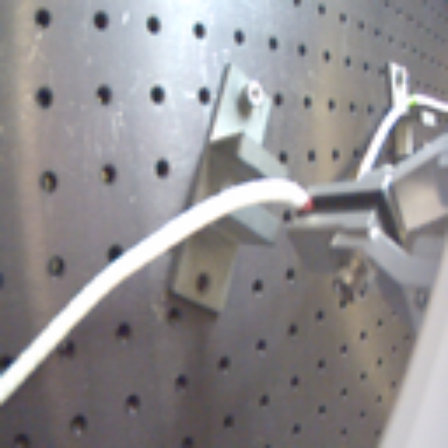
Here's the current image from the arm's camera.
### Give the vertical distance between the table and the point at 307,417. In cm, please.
It's 0.0 cm up.

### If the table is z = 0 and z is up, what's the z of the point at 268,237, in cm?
It's 2.8 cm up.

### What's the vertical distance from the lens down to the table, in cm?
The camera is at 14.2 cm.

